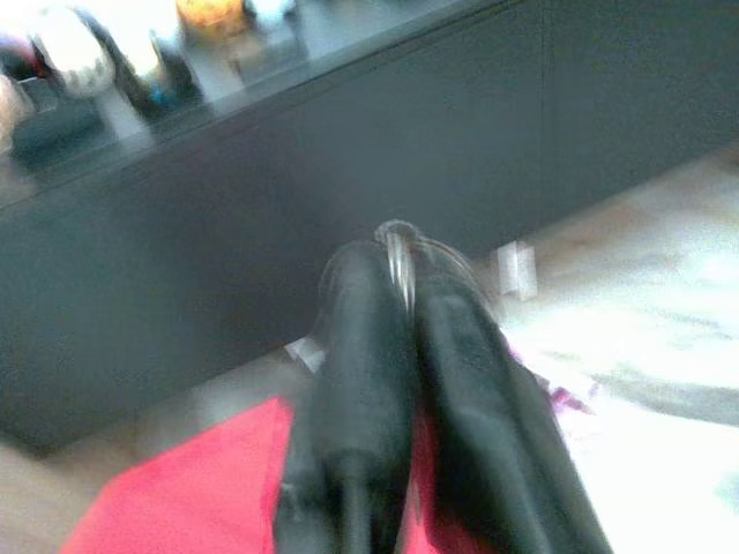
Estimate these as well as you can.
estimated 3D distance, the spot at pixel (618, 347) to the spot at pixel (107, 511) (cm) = 74.5
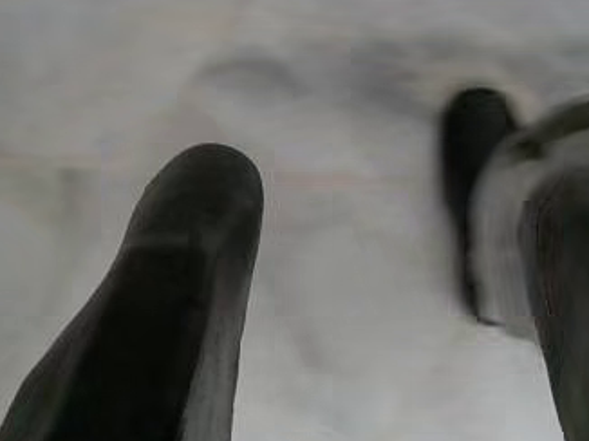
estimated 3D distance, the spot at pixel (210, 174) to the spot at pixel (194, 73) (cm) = 54.6
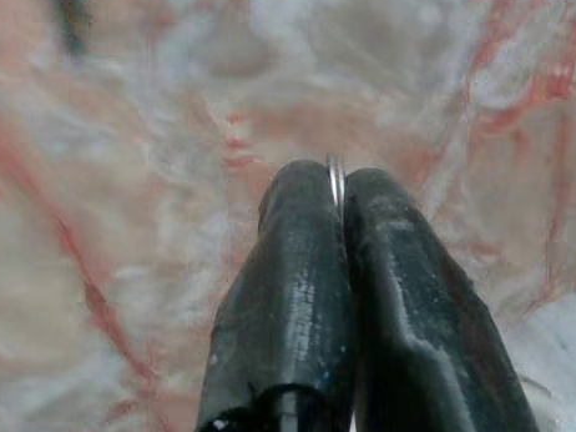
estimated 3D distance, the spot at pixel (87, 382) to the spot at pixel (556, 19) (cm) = 60.9
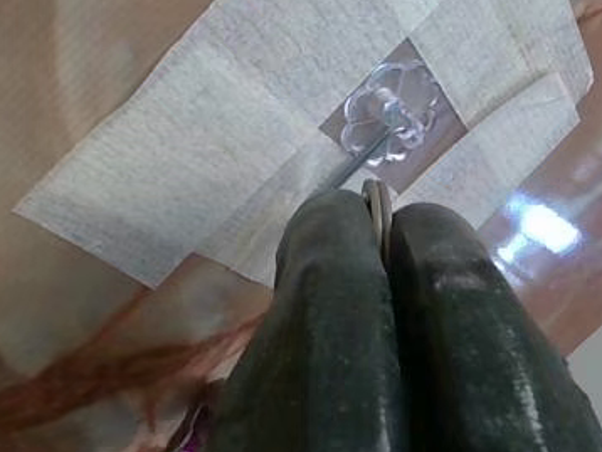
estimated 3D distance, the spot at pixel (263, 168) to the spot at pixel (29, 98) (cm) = 4.5
